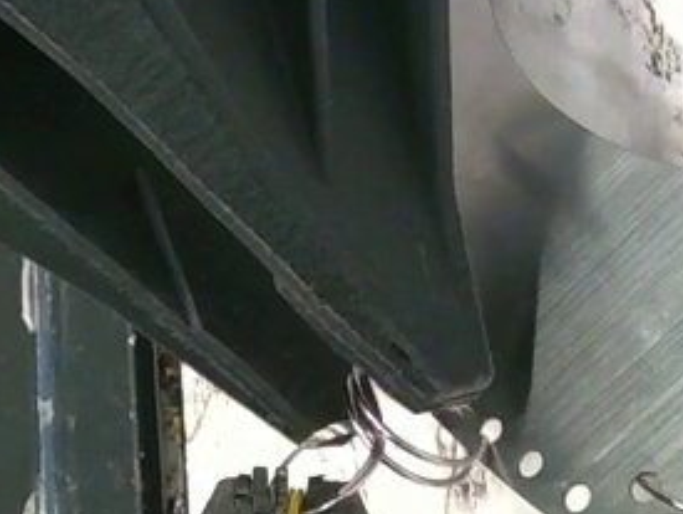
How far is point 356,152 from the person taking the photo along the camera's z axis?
0.409 feet

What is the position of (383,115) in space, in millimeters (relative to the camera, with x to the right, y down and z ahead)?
(6, -18, 132)

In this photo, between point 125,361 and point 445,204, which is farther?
point 125,361

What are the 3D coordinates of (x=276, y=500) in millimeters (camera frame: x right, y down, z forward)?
(-8, 32, 124)

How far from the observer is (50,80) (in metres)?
0.13

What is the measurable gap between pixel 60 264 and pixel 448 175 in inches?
2.15

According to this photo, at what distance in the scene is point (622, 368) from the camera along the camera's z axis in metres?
0.15

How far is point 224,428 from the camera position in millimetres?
283

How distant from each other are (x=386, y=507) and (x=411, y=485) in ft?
0.03

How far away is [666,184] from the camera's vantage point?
0.15 metres

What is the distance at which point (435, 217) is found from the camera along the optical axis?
0.13 m

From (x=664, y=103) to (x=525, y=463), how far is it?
0.258 ft

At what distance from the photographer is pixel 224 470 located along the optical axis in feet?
0.92

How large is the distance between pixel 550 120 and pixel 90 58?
0.10 meters

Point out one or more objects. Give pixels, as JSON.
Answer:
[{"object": "keyring", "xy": [398, 450]}]

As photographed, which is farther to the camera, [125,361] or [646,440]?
[125,361]

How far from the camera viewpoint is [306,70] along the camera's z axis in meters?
0.12

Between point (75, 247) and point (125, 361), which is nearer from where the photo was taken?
point (75, 247)
